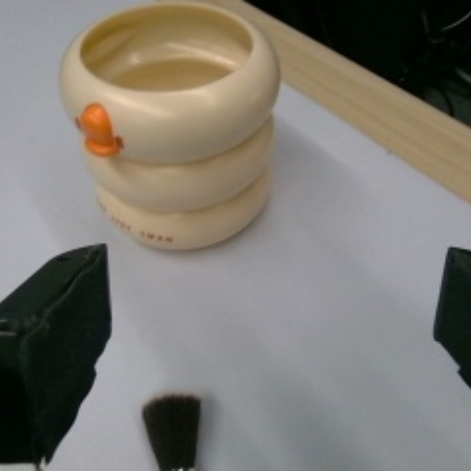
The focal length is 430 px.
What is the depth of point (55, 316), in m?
0.071
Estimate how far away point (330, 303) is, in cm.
22.3
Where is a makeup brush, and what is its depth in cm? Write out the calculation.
Position in the image: (171, 409)
Edge pixels: (148, 432), (197, 432)
Span in the image = 197 - 148 = 49 px
Physical span: about 2.0 cm
Depth = focal length * physical span / span in the image = 430 * 2.0 / 49 = 17.6 cm
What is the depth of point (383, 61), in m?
1.317
